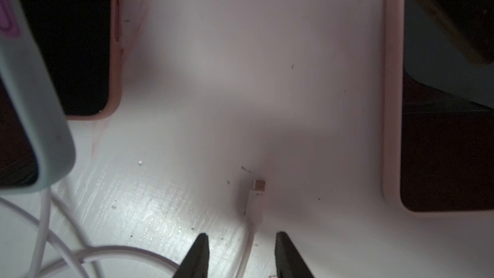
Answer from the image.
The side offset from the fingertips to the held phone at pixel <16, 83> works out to 6.2 cm left.
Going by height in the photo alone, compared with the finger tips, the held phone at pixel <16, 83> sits higher.
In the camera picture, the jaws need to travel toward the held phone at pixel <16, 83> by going up.
